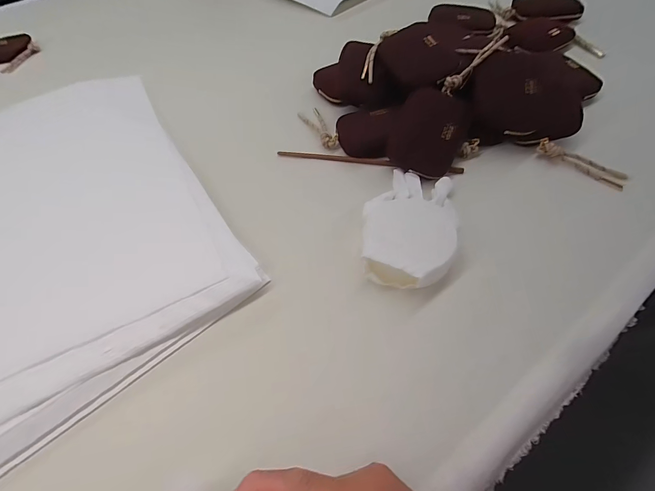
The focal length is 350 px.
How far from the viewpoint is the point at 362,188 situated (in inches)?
17.25

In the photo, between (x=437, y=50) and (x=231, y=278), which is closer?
(x=231, y=278)

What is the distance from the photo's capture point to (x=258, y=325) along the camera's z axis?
0.348 meters

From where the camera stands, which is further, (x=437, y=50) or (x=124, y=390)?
(x=437, y=50)

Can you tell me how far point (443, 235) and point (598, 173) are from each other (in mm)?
236

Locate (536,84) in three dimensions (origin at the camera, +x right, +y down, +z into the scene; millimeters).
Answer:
(264, -204, 447)

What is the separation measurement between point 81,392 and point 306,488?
0.771 feet

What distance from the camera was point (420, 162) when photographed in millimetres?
440

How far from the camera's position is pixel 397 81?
49.1 centimetres

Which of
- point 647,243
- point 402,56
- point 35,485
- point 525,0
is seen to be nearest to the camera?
point 35,485

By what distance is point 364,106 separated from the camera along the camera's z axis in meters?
0.511

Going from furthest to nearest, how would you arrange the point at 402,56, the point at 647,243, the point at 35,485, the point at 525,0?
the point at 525,0
the point at 402,56
the point at 647,243
the point at 35,485

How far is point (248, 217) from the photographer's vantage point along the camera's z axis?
0.423m

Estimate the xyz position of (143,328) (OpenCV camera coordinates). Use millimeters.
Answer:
(-171, 77, 328)

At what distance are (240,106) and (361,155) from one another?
9.79 inches

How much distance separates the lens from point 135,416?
31.1cm

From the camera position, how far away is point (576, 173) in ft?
1.447

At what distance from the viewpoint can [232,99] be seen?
613 millimetres

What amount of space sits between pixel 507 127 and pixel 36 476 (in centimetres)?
59.8

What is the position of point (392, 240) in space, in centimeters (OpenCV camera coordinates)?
(6.6, -0.5, 35.9)

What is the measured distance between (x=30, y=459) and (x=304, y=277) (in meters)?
0.271

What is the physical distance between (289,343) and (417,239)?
0.163 meters

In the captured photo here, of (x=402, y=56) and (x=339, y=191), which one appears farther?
(x=402, y=56)
